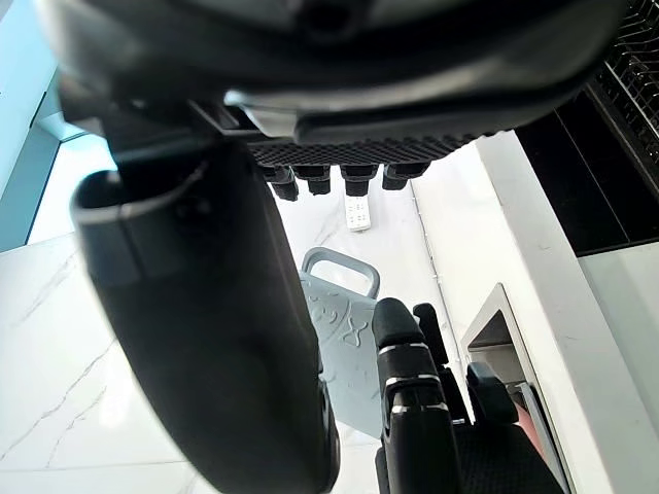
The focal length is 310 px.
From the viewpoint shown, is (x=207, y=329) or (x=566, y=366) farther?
(x=566, y=366)

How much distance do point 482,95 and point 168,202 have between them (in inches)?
2.21

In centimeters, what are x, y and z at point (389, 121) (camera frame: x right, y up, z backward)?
(1.1, 2.4, -5.8)

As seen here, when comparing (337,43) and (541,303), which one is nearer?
(337,43)

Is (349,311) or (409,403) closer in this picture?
(409,403)

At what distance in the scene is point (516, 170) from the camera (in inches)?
11.51

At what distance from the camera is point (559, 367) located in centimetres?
23.5

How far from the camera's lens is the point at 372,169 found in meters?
0.119

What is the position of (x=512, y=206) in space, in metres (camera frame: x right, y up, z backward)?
(0.163, 0.041, -0.282)

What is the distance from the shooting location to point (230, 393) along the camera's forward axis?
6.5cm

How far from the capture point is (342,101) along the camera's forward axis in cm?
5.5

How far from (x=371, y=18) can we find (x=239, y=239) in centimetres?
4.2

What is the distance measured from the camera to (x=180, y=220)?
5.3 centimetres

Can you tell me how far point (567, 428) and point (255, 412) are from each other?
11.38 inches

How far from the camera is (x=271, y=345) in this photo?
0.223ft

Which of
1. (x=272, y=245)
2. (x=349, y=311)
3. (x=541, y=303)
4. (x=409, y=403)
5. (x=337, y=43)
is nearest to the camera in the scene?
(x=337, y=43)

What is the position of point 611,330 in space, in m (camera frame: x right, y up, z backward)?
(0.220, -0.063, -0.243)

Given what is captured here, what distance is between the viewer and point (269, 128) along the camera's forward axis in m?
0.061

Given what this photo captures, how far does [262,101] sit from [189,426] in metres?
0.065

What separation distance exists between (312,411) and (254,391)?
0.017 metres

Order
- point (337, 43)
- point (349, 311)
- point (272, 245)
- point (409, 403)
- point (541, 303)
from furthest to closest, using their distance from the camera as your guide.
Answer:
1. point (541, 303)
2. point (349, 311)
3. point (409, 403)
4. point (272, 245)
5. point (337, 43)

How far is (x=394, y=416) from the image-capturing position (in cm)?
10.9

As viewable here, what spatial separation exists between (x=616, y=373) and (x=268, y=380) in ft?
0.863
